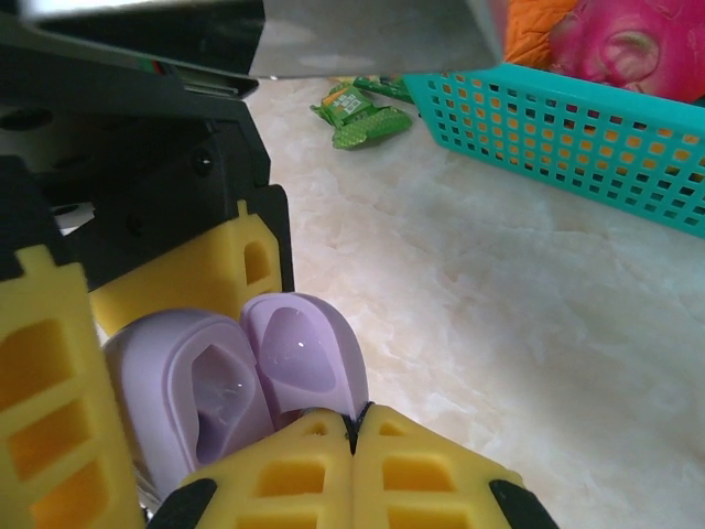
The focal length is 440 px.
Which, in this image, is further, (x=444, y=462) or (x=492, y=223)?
(x=492, y=223)

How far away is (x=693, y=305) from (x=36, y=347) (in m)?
0.292

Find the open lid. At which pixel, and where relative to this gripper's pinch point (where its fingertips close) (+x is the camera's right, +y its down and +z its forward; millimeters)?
(303, 353), offset (-10, -19, -10)

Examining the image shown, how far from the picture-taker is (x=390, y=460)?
7.0 centimetres

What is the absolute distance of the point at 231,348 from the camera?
0.078 meters

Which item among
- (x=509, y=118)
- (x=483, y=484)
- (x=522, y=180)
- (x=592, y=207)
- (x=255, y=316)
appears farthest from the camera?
(x=522, y=180)

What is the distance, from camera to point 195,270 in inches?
3.58

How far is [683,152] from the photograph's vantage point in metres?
0.199

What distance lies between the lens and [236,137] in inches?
3.77

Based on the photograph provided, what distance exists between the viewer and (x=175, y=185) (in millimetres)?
88

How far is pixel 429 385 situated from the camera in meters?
0.245

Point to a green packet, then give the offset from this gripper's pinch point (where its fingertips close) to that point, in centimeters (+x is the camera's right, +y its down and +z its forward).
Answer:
[358, 110], offset (0.4, -16.3, 25.5)

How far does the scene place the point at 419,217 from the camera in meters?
0.307

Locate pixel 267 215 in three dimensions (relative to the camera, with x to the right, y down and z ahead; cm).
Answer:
(-2.1, -1.3, 10.4)

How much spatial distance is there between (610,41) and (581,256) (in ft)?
0.396

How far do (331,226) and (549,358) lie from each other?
0.169m

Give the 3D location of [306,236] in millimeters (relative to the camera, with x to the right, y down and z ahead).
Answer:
(-34, -24, 319)

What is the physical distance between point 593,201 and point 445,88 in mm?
123

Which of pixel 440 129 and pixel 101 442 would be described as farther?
pixel 440 129
